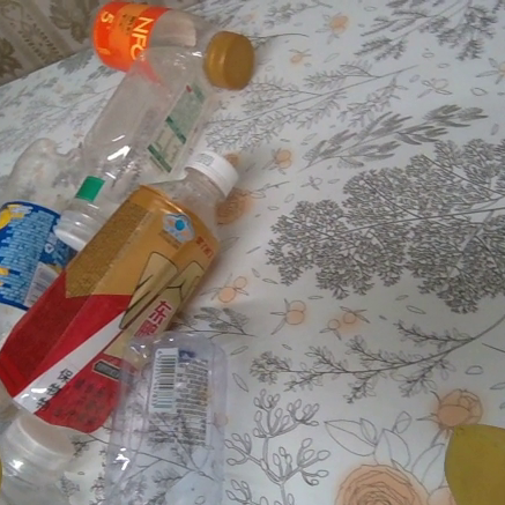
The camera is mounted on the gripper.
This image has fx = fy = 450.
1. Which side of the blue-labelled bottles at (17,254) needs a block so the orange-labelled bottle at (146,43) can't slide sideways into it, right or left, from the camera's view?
right
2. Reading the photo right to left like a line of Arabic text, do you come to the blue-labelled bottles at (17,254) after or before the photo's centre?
after
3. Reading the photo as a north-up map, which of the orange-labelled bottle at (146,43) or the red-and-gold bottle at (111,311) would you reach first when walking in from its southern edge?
the red-and-gold bottle
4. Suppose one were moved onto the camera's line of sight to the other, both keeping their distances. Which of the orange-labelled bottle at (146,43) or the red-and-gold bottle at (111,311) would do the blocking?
the red-and-gold bottle
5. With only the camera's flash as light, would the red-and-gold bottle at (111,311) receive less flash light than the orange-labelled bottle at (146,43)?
no
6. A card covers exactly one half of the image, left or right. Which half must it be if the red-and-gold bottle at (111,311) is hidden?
left
